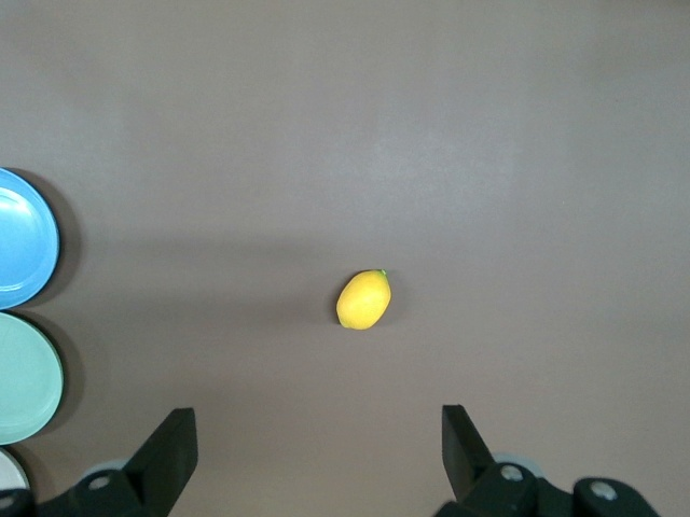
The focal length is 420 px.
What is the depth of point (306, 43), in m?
0.55
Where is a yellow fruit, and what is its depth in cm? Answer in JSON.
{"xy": [364, 296], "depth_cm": 53.7}
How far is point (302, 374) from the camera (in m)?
0.61
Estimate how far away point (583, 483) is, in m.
0.10
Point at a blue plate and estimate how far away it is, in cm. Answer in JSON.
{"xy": [29, 241], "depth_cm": 56.9}
